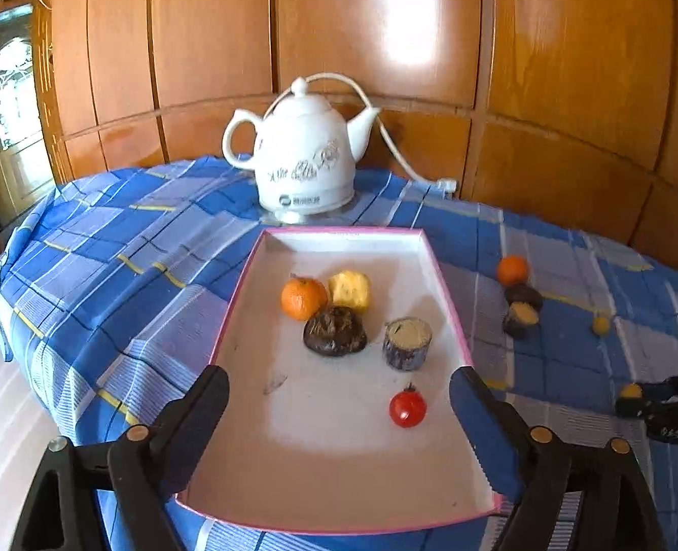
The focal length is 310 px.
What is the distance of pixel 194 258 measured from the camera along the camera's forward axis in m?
0.36

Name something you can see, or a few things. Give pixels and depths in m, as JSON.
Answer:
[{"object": "tomato", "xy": [406, 409], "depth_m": 0.188}]

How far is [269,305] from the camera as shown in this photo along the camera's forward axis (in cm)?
29.8

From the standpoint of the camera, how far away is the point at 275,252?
367 mm

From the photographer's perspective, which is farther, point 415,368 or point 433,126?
point 433,126

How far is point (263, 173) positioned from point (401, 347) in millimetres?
314

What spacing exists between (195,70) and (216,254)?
0.52 m

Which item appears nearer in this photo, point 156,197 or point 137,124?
point 156,197

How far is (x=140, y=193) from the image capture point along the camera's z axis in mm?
582

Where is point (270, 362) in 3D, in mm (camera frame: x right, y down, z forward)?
(-57, 71, 245)

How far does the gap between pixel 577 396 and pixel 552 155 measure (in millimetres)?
420

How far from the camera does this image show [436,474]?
0.17 meters

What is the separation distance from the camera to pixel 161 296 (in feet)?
1.01

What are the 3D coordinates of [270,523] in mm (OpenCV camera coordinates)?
(-42, 152, 143)

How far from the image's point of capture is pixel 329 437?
0.19 m

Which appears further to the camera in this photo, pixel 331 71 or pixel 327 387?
pixel 331 71

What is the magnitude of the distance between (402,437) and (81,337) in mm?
338

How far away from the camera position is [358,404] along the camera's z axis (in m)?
0.21
